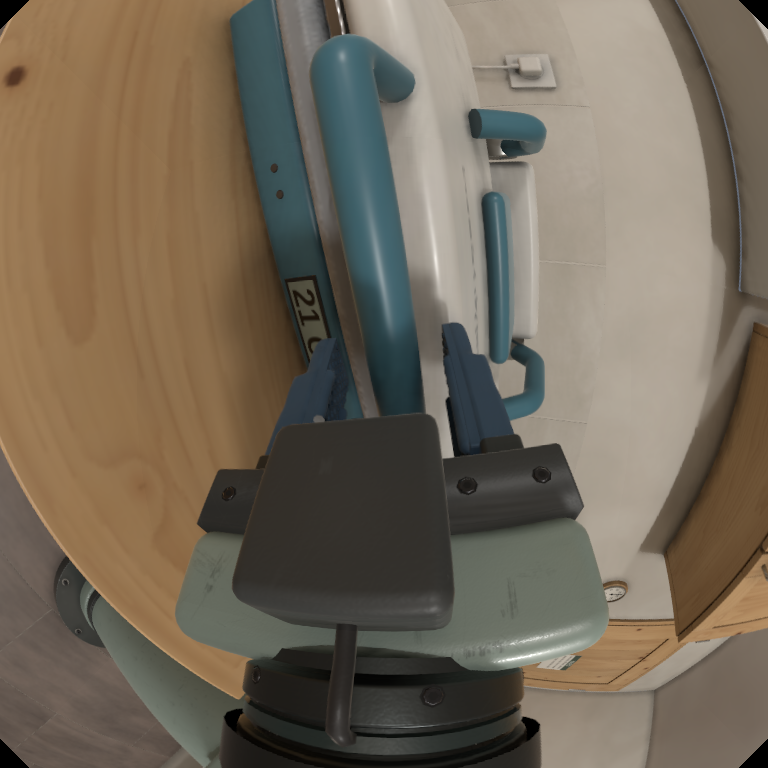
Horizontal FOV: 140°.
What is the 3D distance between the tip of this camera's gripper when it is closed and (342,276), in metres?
0.058

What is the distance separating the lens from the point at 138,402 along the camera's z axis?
0.136m

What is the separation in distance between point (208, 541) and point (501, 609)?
0.218ft

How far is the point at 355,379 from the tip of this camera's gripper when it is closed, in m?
0.067

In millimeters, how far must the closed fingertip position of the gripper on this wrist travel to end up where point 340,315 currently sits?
55

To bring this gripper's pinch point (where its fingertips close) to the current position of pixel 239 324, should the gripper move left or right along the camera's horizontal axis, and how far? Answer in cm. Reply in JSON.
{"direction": "left", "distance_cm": 10.3}

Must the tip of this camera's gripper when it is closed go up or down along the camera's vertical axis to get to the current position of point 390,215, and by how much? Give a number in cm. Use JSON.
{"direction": "up", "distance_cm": 3.9}

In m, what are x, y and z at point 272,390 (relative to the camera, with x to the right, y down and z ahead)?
(-0.087, 0.005, 0.235)

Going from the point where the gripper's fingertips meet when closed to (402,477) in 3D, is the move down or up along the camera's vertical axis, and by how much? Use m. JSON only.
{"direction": "down", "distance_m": 0.029}

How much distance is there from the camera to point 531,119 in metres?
0.164

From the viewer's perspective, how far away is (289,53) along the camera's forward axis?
0.330 feet

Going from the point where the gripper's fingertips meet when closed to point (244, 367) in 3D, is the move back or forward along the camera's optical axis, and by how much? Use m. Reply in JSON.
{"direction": "forward", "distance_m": 0.049}

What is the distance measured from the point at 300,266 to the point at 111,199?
13.6 cm

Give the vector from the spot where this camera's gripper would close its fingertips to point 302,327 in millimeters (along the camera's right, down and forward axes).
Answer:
(-68, -29, 79)

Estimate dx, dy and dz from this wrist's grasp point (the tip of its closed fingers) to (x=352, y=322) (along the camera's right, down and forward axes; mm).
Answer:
(-24, -23, 33)

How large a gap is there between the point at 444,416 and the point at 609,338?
1.505 ft

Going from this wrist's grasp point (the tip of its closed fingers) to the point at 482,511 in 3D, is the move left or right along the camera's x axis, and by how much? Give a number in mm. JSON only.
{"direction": "right", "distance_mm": 16}

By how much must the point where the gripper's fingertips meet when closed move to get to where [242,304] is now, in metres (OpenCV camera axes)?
(-0.102, -0.040, 0.040)

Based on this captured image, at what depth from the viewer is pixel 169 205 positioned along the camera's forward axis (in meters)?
0.132

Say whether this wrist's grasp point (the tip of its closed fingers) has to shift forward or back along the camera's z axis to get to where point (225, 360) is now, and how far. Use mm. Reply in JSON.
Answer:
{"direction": "forward", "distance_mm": 34}
